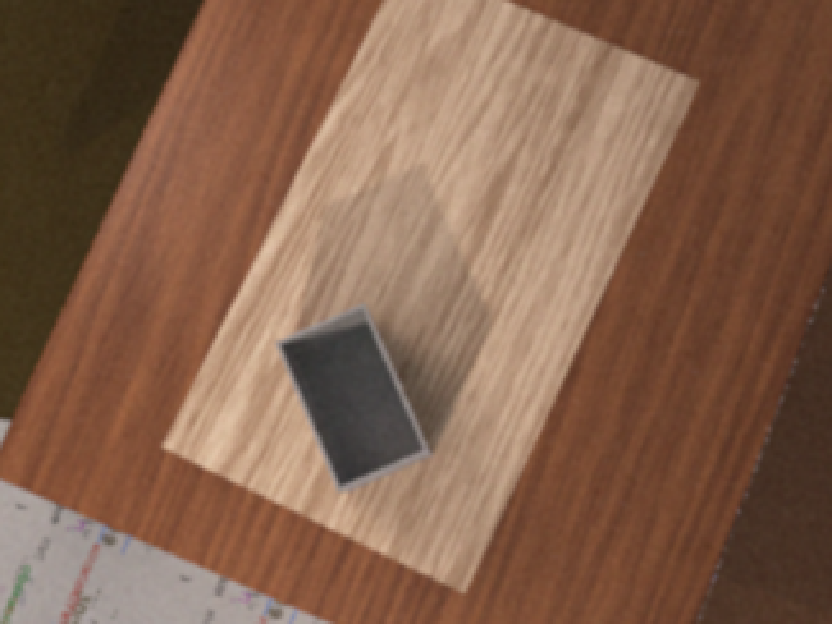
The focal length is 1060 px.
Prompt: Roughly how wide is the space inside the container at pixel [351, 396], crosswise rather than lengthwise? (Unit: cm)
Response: 7.0 cm.

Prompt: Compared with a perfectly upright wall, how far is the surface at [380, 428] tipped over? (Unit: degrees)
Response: 90 degrees.

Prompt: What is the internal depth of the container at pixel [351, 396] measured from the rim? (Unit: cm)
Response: 7.1 cm.

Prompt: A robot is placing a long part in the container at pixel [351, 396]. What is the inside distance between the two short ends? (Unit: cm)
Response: 12.1 cm.

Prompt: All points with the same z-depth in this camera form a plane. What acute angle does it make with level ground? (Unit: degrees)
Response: 10 degrees.

